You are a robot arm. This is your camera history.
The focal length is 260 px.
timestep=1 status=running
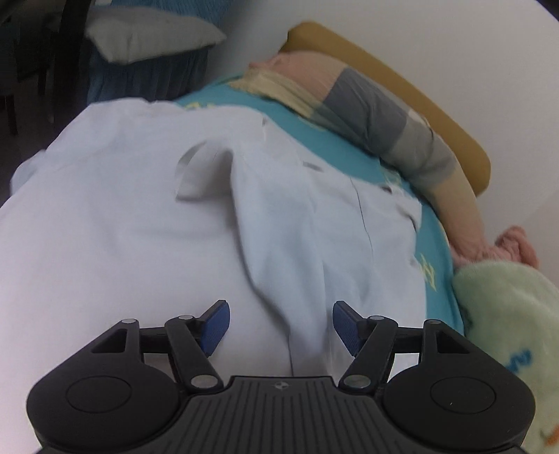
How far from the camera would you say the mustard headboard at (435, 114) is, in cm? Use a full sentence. By my estimate, the mustard headboard at (435, 114) is 65.1 cm from the camera.
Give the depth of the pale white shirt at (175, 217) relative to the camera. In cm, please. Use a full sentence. Seen from the camera, the pale white shirt at (175, 217) lies at a depth of 18.2 cm.
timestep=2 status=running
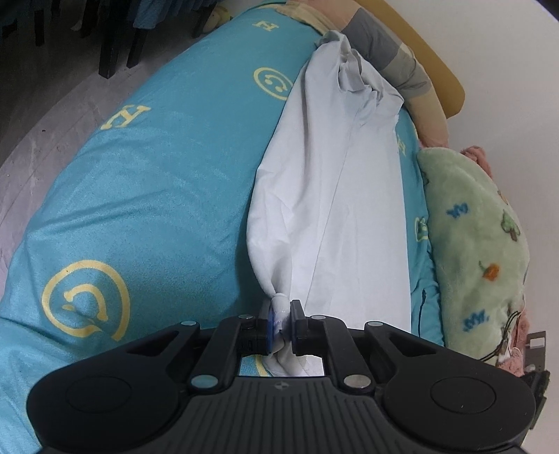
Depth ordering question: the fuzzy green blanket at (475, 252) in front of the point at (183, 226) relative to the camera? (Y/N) N
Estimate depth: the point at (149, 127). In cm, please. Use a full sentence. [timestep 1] The distance from the camera to the point at (149, 127) is 21.7 cm.
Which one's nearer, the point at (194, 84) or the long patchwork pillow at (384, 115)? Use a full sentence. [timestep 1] For the point at (194, 84) versus the long patchwork pillow at (384, 115), closer to the camera is the long patchwork pillow at (384, 115).
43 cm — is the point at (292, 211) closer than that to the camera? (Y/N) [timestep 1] Y
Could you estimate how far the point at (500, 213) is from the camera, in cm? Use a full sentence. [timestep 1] The point at (500, 213) sits 82.7 cm from the camera.
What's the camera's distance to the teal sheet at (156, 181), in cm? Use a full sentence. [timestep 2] The camera sees the teal sheet at (156, 181) at a depth of 21.1 cm.
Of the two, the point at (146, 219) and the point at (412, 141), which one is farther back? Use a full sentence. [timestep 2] Checking the point at (146, 219) against the point at (412, 141), the farther from the camera turns out to be the point at (412, 141).
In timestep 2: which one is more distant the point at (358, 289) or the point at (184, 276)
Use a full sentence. Looking at the point at (358, 289) and the point at (184, 276), the one further back is the point at (358, 289).
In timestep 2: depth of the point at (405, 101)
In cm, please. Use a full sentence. Along the camera's viewing axis, the point at (405, 101) is 61.9 cm out.
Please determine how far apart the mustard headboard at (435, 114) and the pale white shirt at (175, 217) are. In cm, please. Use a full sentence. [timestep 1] Measured in 3D, the distance from the mustard headboard at (435, 114) to the pale white shirt at (175, 217) is 83.6 cm.
